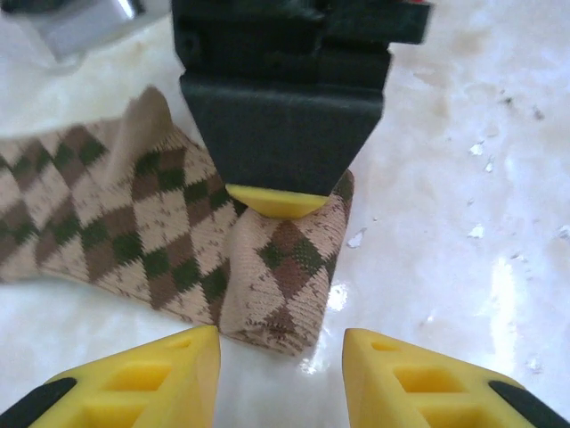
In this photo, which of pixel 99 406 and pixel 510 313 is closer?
pixel 99 406

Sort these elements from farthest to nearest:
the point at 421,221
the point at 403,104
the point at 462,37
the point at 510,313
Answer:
the point at 462,37, the point at 403,104, the point at 421,221, the point at 510,313

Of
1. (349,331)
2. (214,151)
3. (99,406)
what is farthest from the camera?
(214,151)

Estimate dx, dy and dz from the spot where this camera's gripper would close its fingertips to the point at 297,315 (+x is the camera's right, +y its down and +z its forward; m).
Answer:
(0.006, -0.001, 0.024)

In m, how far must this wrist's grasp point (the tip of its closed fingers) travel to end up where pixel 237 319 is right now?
0.04

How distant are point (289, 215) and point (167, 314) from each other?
0.210 feet

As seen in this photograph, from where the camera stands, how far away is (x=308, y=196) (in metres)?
0.12

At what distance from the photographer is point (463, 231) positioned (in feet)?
0.52

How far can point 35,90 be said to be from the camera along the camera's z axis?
220 mm

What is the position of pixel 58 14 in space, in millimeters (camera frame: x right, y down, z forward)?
(-68, -62, 107)

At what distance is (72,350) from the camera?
0.470ft

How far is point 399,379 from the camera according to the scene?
2.76 inches

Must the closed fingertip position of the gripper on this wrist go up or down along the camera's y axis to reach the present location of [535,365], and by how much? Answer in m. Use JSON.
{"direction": "down", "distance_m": 0.022}

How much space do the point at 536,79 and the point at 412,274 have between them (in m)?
0.14

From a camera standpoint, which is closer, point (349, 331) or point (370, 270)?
point (349, 331)

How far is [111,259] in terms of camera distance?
0.479 ft

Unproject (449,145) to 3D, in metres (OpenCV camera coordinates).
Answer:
(0.088, -0.037, 0.180)

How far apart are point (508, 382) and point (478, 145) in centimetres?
14.6

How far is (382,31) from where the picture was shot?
82 millimetres

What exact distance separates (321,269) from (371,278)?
0.03 m

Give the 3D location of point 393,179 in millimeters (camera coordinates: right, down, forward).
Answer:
(56, -18, 173)

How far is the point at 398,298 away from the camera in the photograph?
146 mm

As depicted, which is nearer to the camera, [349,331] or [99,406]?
[99,406]

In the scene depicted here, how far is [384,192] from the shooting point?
0.17 meters

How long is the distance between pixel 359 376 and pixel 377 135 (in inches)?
5.45

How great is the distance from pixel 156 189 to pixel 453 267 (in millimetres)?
137

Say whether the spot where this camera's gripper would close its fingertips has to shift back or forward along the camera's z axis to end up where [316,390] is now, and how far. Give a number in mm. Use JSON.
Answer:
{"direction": "forward", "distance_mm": 38}
